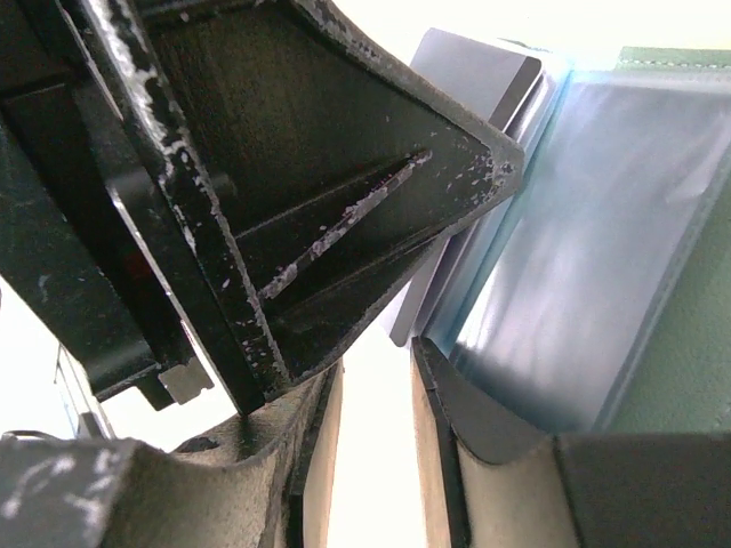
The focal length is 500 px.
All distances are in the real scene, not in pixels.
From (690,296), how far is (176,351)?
0.097 m

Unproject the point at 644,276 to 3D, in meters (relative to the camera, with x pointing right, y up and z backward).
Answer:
(0.060, -0.001, -0.103)

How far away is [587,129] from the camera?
0.120m

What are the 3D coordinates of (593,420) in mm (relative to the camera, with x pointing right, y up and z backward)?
(51, -33, -107)

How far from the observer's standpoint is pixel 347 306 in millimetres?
98

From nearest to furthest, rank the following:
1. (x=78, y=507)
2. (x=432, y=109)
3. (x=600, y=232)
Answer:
(x=78, y=507) → (x=432, y=109) → (x=600, y=232)

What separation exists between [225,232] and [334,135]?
28mm

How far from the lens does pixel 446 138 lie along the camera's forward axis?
0.317 ft

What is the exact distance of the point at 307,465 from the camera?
0.081 meters

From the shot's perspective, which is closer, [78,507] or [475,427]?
[78,507]

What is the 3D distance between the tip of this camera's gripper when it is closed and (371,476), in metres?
0.061

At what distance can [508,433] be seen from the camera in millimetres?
76

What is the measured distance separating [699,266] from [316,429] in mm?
82

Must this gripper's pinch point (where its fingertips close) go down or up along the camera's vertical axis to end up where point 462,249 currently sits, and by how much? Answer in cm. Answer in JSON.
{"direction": "up", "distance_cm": 2.8}

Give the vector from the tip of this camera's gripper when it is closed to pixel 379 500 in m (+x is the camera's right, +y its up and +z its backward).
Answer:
(0.001, -0.060, -0.027)

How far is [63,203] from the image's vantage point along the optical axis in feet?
0.207

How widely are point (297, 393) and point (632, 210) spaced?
0.272 feet

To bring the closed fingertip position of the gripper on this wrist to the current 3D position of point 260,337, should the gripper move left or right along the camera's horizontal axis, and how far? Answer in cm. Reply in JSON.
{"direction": "left", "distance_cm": 2.0}

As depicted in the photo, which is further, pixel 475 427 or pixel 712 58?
pixel 712 58

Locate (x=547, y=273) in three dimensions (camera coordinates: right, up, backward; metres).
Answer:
(0.046, 0.000, -0.122)

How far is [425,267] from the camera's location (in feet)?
0.455

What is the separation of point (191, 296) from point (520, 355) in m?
0.088

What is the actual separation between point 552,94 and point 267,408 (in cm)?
10.4

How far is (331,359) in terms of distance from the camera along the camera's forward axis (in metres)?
0.092

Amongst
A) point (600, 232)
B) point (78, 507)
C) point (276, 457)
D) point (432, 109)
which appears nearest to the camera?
point (78, 507)

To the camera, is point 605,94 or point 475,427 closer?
point 475,427

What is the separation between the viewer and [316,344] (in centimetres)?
9.2
